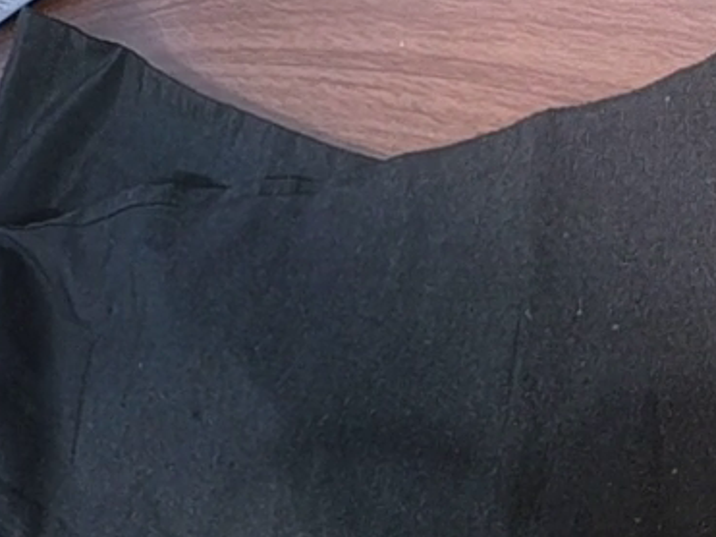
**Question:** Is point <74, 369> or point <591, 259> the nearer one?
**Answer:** point <591, 259>

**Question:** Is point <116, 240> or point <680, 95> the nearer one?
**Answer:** point <680, 95>

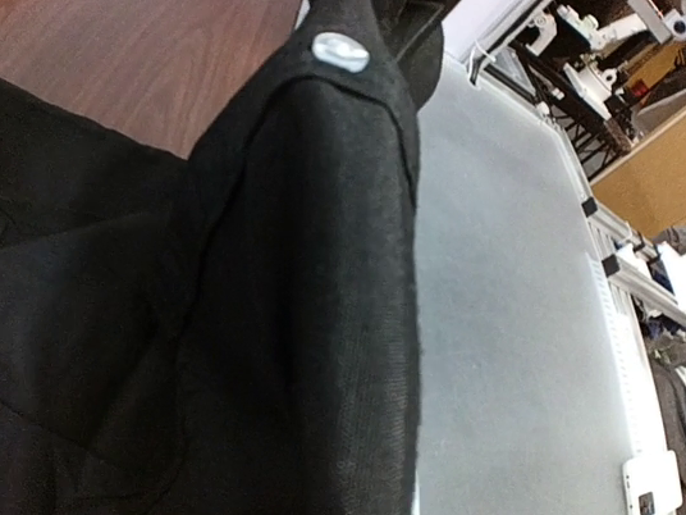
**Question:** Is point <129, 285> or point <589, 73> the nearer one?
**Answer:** point <129, 285>

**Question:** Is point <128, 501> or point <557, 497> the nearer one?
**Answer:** point <128, 501>

